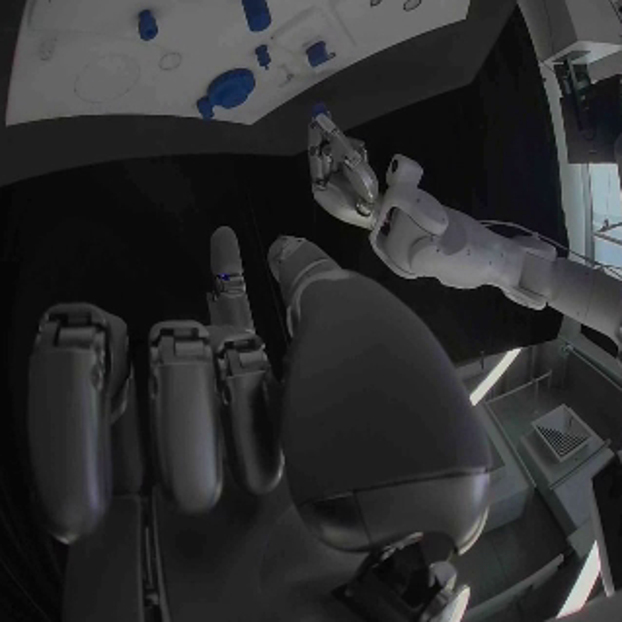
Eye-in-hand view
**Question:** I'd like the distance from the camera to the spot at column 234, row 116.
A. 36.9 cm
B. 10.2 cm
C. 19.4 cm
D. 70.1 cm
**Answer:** A.

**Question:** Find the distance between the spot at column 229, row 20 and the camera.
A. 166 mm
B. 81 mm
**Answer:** A.

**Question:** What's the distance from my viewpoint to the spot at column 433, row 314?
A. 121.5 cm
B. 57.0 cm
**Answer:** A.

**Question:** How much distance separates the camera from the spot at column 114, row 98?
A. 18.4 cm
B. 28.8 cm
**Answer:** A.

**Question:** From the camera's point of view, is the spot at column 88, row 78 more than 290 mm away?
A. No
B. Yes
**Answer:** A.

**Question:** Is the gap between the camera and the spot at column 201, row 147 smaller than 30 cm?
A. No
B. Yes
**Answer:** A.

